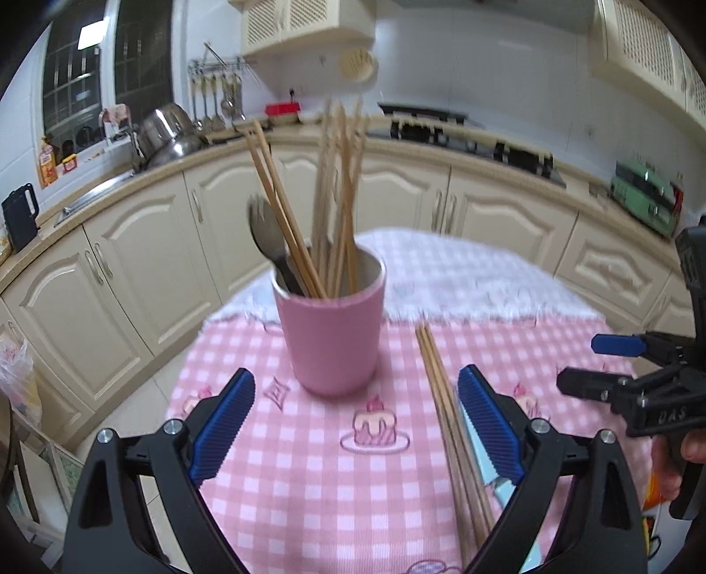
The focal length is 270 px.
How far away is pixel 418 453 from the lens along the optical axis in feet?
0.610

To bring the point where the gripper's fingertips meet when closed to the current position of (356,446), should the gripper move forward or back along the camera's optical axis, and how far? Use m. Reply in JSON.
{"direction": "forward", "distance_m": 0.062}

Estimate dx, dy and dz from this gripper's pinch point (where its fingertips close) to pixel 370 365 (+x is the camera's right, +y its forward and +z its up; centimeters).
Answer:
(1.3, 9.6, -2.5)

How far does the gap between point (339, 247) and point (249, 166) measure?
3.494ft

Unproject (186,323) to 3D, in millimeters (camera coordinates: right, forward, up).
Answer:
(-761, 1054, -125)

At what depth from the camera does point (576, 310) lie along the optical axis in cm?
30.4

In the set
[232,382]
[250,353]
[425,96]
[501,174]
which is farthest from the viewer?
[425,96]

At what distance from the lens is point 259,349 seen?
0.867 feet

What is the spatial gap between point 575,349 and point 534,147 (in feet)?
2.475

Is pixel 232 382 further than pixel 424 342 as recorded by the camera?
No

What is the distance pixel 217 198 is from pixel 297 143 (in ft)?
1.298

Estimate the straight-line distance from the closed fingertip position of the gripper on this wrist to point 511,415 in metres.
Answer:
0.077

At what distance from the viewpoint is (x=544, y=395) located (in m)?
0.215

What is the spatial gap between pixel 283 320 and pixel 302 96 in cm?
182.4

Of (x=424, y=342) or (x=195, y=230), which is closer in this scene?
(x=424, y=342)

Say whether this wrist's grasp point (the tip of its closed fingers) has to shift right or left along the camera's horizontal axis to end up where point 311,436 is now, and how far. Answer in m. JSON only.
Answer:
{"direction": "left", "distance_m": 0.036}

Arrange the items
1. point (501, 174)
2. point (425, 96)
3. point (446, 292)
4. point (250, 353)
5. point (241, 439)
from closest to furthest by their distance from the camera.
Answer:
point (241, 439) < point (250, 353) < point (446, 292) < point (501, 174) < point (425, 96)

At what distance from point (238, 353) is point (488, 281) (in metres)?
0.331

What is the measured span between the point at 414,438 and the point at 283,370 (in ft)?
0.441

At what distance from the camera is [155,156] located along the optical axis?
0.802 meters

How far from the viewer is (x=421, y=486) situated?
0.164 meters

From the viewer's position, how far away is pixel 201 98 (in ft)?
3.471

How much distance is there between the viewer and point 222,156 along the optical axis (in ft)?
2.922

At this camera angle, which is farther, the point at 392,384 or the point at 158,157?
the point at 158,157

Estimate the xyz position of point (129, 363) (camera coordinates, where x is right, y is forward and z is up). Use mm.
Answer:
(-958, 825, -285)

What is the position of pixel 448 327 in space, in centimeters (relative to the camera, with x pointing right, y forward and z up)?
(10.4, 28.9, -3.6)

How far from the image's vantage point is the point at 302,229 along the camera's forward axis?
49.36 inches
